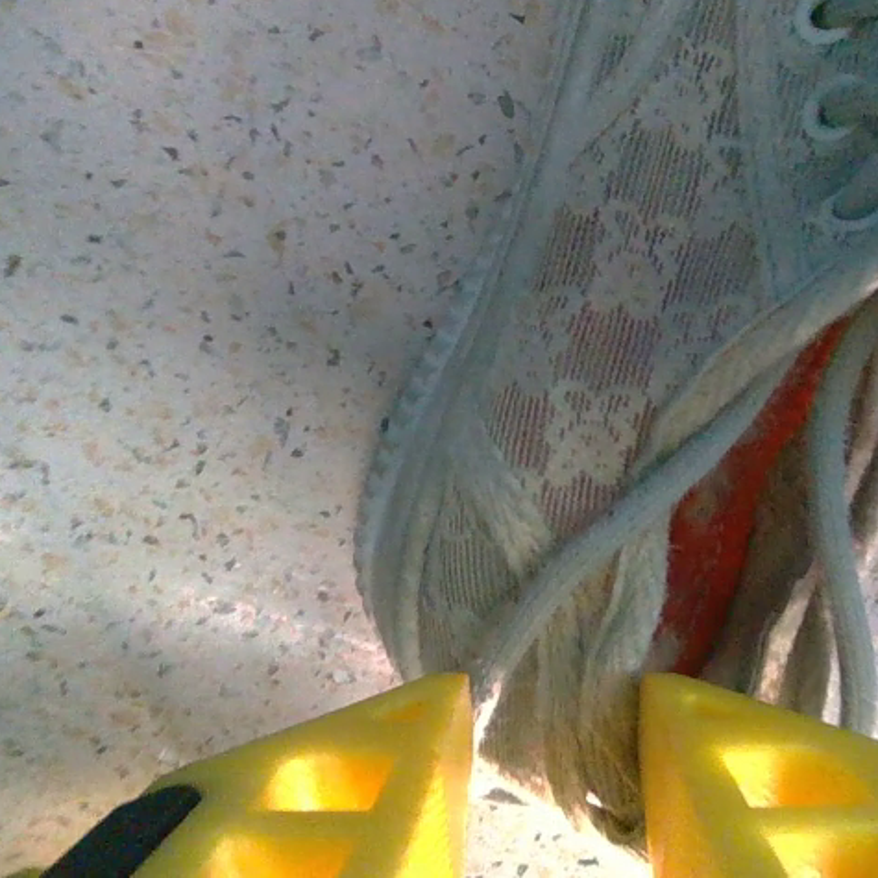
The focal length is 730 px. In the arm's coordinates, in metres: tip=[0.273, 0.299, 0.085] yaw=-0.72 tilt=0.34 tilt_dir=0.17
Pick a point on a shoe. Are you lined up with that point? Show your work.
Shoe: pixel (679, 396)
Going straight down, the gripper lands at: (552, 703)
Offset right in the picture ≈ 0.017 m
Offset up in the picture ≈ 0.039 m
Picture right, in the arm's axes = (cos(yaw), sin(yaw)) = (cos(-0.72), sin(-0.72)) = (0.752, -0.659)
Picture up, in the arm's axes = (-sin(yaw), cos(yaw)) = (0.659, 0.752)
Move = offset right × picture right + offset up × picture up = 0.017 × (0.752, -0.659) + 0.039 × (0.659, 0.752) = (0.038, 0.018) m
Goal = tip + move = (0.273, 0.299) + (0.038, 0.018) = (0.311, 0.317) m
Distance to move = √(0.038² + 0.018²) = 0.042 m
Lined up (within 0.02 m)? 0.042 ≥ 0.02, so no
